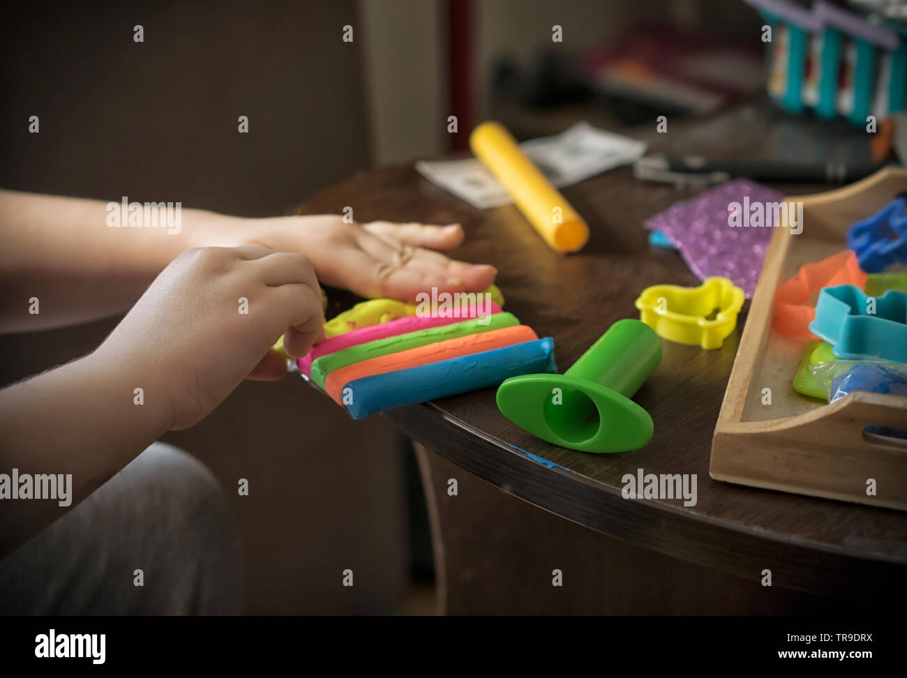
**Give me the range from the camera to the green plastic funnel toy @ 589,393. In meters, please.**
0.528 m

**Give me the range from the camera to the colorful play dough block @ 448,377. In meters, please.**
0.571 m

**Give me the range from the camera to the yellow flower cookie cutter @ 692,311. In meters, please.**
0.641 m

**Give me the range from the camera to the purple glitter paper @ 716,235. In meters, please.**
0.701 m

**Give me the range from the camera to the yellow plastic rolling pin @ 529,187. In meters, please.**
0.750 m

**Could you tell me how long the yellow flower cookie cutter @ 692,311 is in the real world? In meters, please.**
0.047 m

